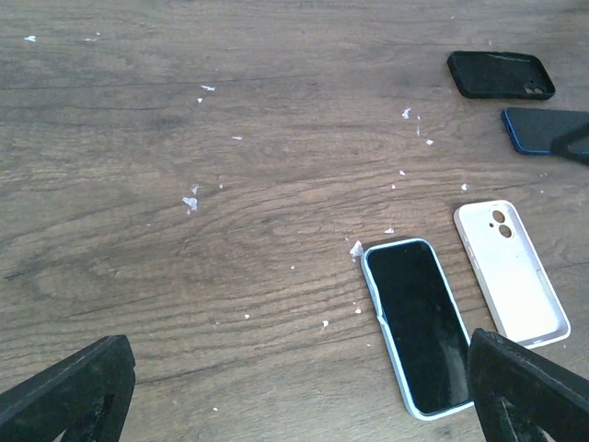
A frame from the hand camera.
1. Find the distance between the spot at pixel (98, 305) and the spot at pixel (355, 122). Report lengths in inches.
12.5 inches
2. i need the depth for the spot at pixel (355, 122)
Report lengths in inches.
16.3 inches
3. Tell me the distance from the viewpoint to the spot at pixel (541, 28). Report lengths in inches.
22.7 inches
